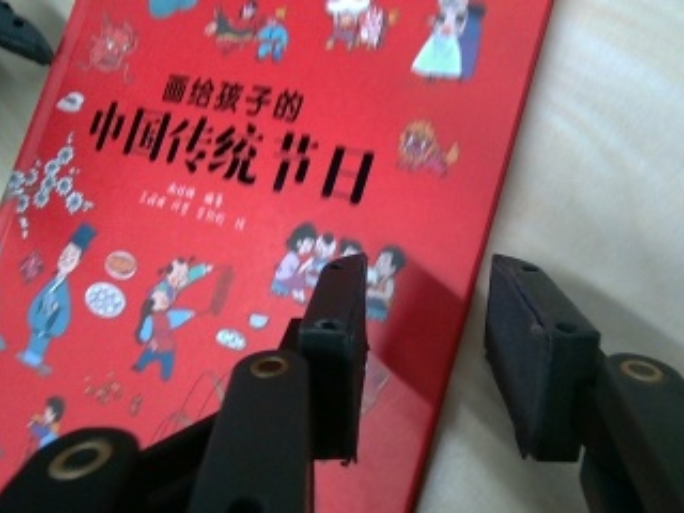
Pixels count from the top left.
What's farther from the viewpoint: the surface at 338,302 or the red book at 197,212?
red book at 197,212
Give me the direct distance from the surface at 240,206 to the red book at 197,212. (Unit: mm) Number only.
16
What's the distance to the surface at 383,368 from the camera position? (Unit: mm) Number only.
125
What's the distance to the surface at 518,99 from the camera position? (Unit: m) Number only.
0.121
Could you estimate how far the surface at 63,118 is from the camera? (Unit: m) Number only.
0.184
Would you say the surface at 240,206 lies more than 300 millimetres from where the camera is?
No.
